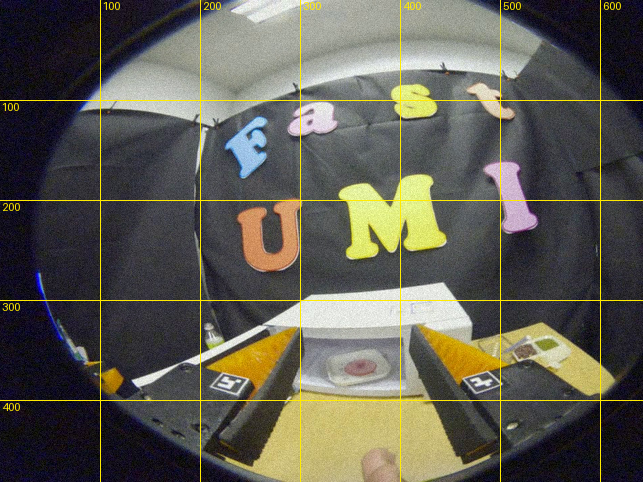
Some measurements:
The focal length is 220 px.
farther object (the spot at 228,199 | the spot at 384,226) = spot at 228,199
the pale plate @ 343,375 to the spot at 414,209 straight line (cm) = 62.6
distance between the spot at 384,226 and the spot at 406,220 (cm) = 8.1
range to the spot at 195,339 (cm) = 78.0
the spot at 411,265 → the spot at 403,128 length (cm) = 60.9
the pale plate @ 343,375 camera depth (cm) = 44.2
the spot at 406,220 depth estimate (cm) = 69.7
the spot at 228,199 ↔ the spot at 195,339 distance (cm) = 76.2
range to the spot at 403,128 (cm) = 70.6
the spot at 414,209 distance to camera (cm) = 68.7
